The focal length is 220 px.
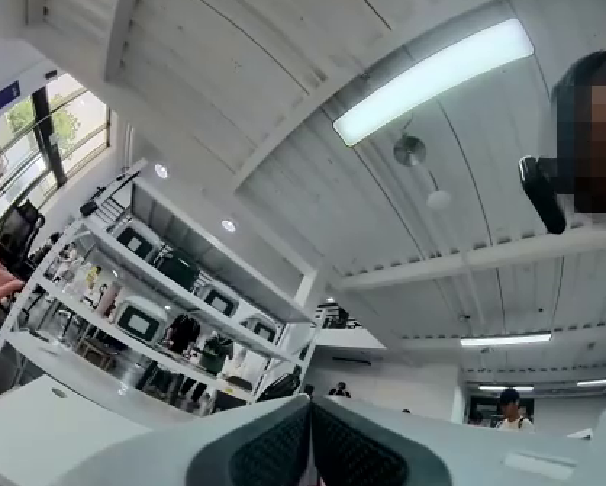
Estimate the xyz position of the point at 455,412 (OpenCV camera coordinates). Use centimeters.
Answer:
(335.8, 349.5, 319.8)

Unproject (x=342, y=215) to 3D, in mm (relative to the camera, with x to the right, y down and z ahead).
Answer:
(430, -306, 2394)

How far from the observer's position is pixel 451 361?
3815mm

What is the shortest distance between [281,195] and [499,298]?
300.5cm

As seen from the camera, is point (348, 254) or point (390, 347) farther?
point (390, 347)

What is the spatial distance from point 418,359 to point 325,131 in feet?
16.25

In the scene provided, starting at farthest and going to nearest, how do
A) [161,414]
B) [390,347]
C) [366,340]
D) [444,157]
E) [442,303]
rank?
[366,340], [390,347], [442,303], [444,157], [161,414]

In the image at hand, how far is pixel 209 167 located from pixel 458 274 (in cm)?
309.4

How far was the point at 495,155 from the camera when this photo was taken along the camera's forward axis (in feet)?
4.38

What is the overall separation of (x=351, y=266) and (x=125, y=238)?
2534 mm

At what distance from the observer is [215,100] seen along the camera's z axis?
188.3 cm

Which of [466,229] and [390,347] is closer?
[466,229]

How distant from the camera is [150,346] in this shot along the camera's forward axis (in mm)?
1116

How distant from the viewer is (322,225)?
2.62 m

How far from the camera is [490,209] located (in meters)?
1.62

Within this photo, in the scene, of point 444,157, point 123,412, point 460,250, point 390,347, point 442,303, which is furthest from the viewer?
point 390,347

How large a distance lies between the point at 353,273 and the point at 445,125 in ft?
7.02

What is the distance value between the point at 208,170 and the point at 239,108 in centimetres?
77.9

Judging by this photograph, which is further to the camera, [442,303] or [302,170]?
[442,303]

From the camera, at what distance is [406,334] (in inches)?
146.63

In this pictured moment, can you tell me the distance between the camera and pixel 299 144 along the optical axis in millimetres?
1982

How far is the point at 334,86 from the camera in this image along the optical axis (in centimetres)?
133.7

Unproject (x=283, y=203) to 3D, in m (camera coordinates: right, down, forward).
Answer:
(-0.228, -0.463, 2.603)
